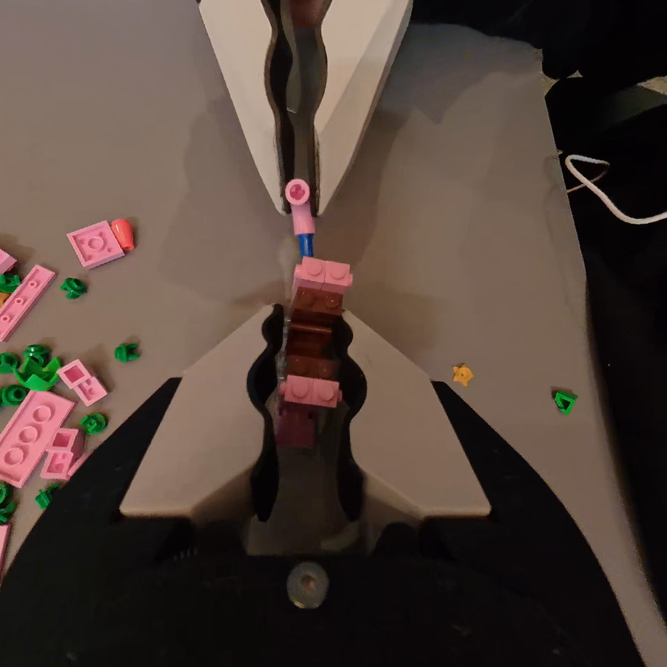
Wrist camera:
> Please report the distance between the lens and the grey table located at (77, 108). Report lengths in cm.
Roughly 15.9 cm
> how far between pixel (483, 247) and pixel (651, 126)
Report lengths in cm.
Roughly 12.3 cm
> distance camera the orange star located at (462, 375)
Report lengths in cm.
Roughly 16.5 cm
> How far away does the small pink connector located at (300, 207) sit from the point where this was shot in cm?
Roughly 12.0 cm
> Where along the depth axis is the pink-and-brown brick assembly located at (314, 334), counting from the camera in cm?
Roughly 13.3 cm
